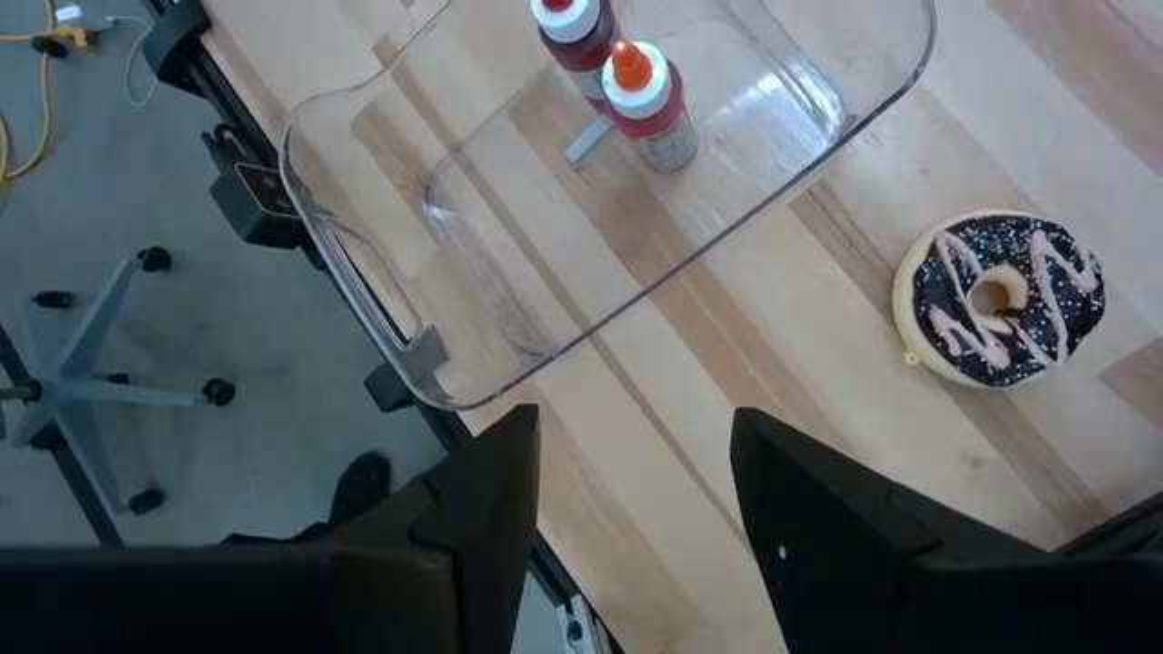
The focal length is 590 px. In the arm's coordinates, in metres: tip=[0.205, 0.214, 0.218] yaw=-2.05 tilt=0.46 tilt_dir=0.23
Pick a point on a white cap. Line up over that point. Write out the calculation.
White cap: pixel (567, 28)
Going straight down, the gripper lands at: (729, 357)
Offset right in the picture ≈ -0.062 m
Offset up in the picture ≈ 0.145 m
Picture right, in the arm's axes = (cos(yaw), sin(yaw)) = (cos(-2.05), sin(-2.05)) = (-0.461, -0.887)
Picture up, in the arm's axes = (-sin(yaw), cos(yaw)) = (0.887, -0.461)
Move = offset right × picture right + offset up × picture up = -0.062 × (-0.461, -0.887) + 0.145 × (0.887, -0.461) = (0.157, -0.012) m
New position = tip + move = (0.205, 0.214) + (0.157, -0.012) = (0.362, 0.202) m
Length of the move = √(0.157² + (-0.012)²) = 0.157 m
Lined up before the move (within 0.02 m)? 0.157 ≥ 0.02, so no
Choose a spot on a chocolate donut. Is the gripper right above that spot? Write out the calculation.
Chocolate donut: pixel (1003, 247)
Going straight down, the gripper lands at: (729, 357)
Offset right in the picture ≈ 0.123 m
Offset up in the picture ≈ 0.054 m
Picture right, in the arm's axes = (cos(yaw), sin(yaw)) = (cos(-2.05), sin(-2.05)) = (-0.461, -0.887)
Picture up, in the arm's axes = (-sin(yaw), cos(yaw)) = (0.887, -0.461)
Move = offset right × picture right + offset up × picture up = 0.123 × (-0.461, -0.887) + 0.054 × (0.887, -0.461) = (-0.009, -0.134) m
New position = tip + move = (0.205, 0.214) + (-0.009, -0.134) = (0.196, 0.080) m
Length of the move = √((-0.009)² + (-0.134)²) = 0.134 m
Lined up (within 0.02 m)? 0.134 ≥ 0.02, so no
